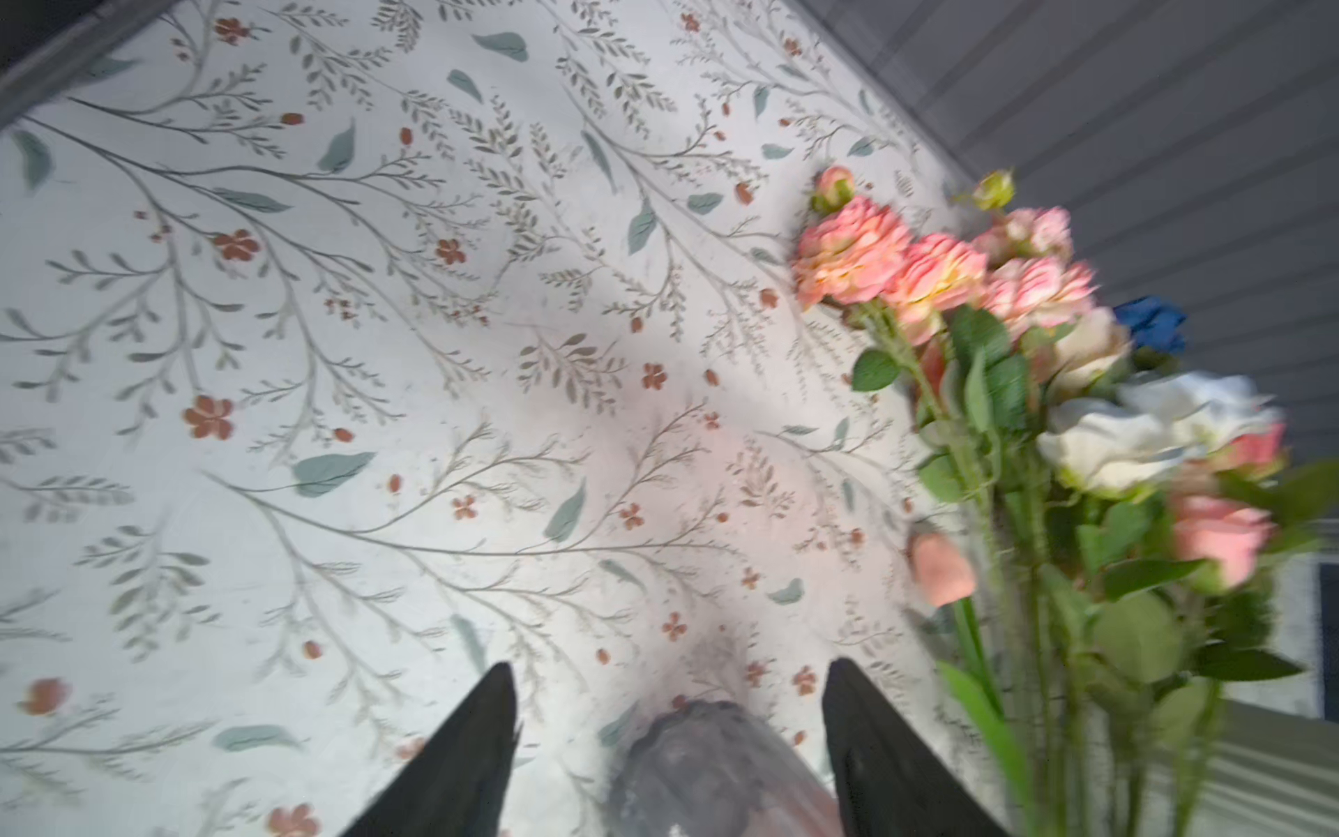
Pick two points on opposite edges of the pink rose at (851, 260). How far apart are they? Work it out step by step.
True span: about 5.5 cm
Edge pixels: (824, 220), (875, 296)
Span in pixels = sqrt((875 - 824)^2 + (296 - 220)^2) = 92 px
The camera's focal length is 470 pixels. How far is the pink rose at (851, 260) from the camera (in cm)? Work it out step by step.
Distance = focal length * true span / span in pixels = 470 * 5.5 / 92 = 28.1 cm
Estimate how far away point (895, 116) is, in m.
0.419
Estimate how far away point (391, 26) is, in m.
0.262
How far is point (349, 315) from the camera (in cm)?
22.9
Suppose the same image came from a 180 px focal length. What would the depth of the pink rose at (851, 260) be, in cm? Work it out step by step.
Distance = focal length * true span / span in pixels = 180 * 5.5 / 92 = 10.8 cm
